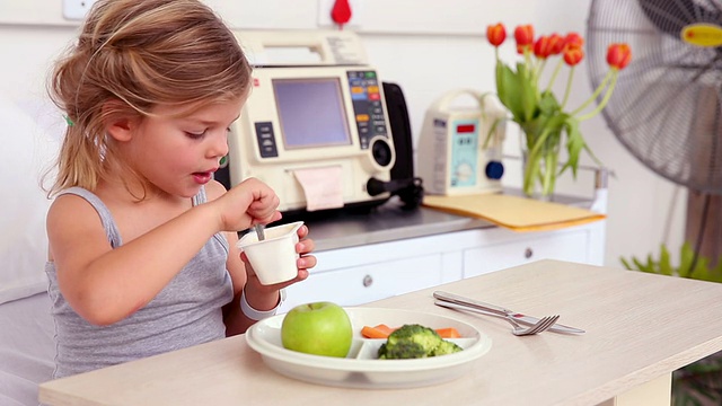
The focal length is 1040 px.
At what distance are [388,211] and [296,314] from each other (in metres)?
1.25

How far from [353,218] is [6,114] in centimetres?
76

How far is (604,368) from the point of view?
1.06 m

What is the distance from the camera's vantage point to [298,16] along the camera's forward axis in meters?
2.42

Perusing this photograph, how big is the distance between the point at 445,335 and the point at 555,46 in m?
1.45

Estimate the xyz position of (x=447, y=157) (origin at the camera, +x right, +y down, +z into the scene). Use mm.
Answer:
(200, -106, 2418)

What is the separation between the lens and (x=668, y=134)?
9.27 feet

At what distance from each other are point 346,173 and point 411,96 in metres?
0.61

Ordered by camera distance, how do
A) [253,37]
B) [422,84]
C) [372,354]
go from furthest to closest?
[422,84] → [253,37] → [372,354]

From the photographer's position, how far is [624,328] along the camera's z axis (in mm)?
1229

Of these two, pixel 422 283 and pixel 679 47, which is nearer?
pixel 422 283

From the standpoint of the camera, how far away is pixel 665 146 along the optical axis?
111 inches

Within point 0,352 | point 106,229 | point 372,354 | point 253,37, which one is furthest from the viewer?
point 253,37

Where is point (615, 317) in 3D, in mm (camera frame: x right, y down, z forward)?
(313, 141, 1283)

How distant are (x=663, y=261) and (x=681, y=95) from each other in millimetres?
478

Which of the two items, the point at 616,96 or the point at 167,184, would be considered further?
the point at 616,96

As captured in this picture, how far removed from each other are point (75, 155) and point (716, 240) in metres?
2.41

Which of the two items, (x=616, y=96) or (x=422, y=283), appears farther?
(x=616, y=96)

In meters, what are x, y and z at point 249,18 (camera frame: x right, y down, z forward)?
(-0.25, -0.41, 2.32)

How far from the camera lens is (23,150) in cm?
169

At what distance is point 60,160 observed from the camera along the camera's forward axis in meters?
1.39

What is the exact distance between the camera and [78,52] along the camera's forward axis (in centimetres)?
135

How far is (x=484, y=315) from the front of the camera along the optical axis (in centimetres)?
129
